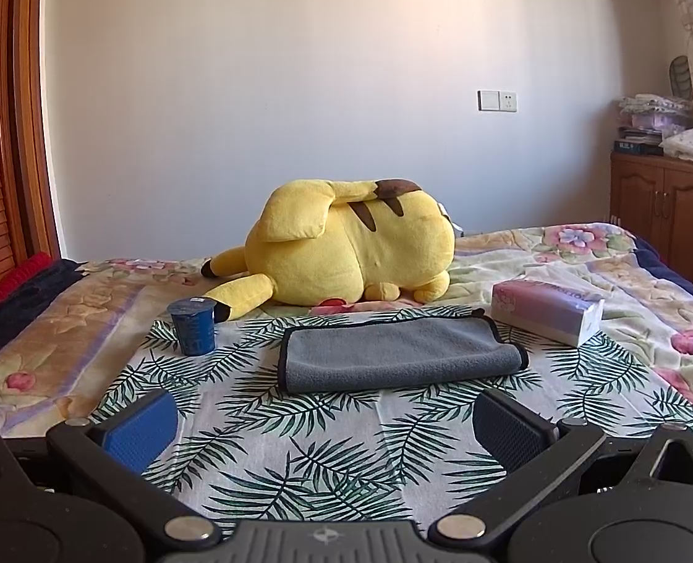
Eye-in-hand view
| less depth (the grey towel seen at x=399, y=359 vs the spot at pixel x=168, y=97) | The grey towel seen at x=399, y=359. |
| depth reading for the spot at pixel x=617, y=64 | 5.4 feet. |
| more remote of the leaf-print cloth seen at x=324, y=452 and the spot at pixel x=91, y=445 | The leaf-print cloth seen at x=324, y=452. |
